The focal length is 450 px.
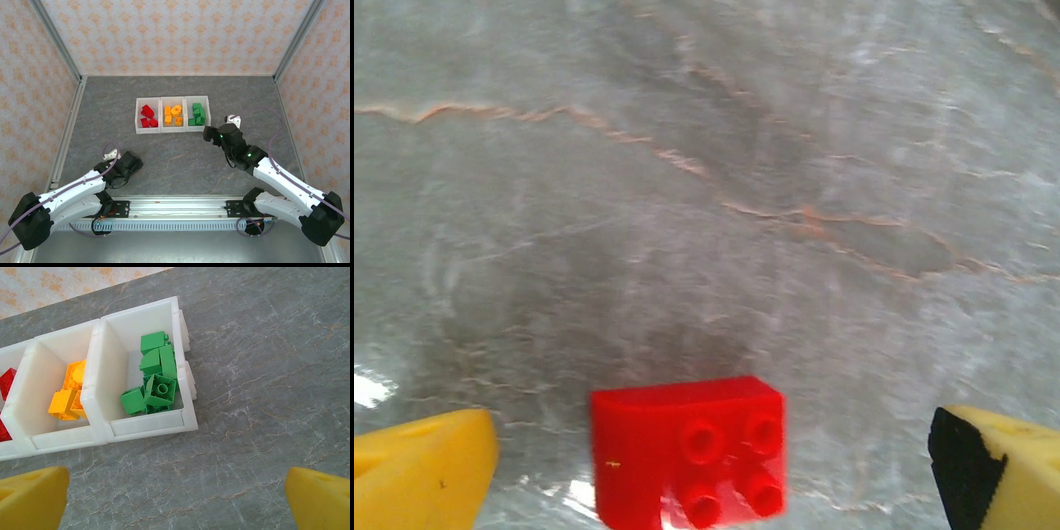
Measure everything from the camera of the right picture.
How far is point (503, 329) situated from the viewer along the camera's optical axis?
0.11 m

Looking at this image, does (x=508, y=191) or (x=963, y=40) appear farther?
(x=963, y=40)

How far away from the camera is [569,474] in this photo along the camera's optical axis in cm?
11.5

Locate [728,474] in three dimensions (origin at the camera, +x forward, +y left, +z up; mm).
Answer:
(108, -5, -51)

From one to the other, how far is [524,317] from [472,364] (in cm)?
1.7

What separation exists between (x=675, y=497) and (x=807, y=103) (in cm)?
11.5

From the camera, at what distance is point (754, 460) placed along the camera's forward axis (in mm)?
110

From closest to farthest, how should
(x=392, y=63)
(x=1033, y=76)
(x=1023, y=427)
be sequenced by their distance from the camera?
(x=1023, y=427) < (x=392, y=63) < (x=1033, y=76)

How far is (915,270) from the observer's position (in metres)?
0.15

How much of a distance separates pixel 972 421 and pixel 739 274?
2.66 inches

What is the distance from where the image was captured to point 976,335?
15.6 centimetres

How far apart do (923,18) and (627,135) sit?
0.357ft

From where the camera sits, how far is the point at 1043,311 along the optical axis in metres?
0.17

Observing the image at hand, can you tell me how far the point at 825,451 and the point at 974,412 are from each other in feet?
0.20

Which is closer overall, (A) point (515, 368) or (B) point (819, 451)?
(A) point (515, 368)

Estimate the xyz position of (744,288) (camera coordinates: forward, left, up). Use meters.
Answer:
(0.130, -0.011, -0.007)

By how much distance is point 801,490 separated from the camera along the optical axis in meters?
0.14

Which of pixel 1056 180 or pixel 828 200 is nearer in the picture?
pixel 828 200

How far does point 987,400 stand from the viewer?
0.16 m

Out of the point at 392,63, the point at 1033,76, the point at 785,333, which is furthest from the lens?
the point at 1033,76

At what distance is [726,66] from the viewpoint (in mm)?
127

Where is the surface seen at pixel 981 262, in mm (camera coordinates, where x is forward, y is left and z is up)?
(156, -97, 1)
